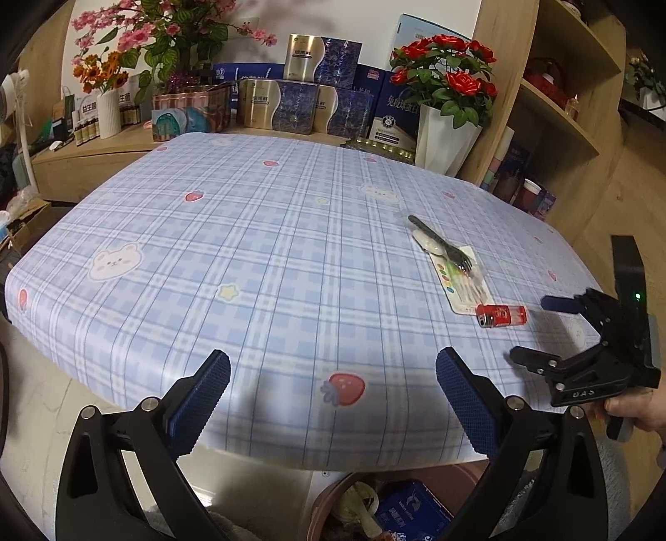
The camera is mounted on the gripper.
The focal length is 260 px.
Input: Depth estimate for the lighter near [502, 315], please. Answer in cm.
Output: Approximately 22.7 centimeters.
Input: i need the depth for the packet near [462, 277]
Answer in cm.
Output: Approximately 25.6 centimeters.
Input: how far the bench near [258, 258] from the packet near [462, 277]
Answer in cm.
Output: Approximately 21.4 centimeters.
Input: depth from camera for the fork near [441, 244]
Answer in cm.
Output: Approximately 28.3 centimeters.
Input: How far are the surface at [515, 385] and the lighter near [502, 315] from each other, in cm?
Output: Approximately 7.7 centimeters.
Input: Does the bench near [258, 258] appear closer to the camera than the surface at [528, 137] in this picture? Write 1 for yes and 0 for no.
Output: 1
Input: The surface at [116, 216] further away than the surface at [426, 445]? Write 1 for yes and 0 for no.
Output: 1
Input: Need depth of the surface at [191, 276] from the camera. Answer in cm.
Output: Approximately 20.1 centimeters.
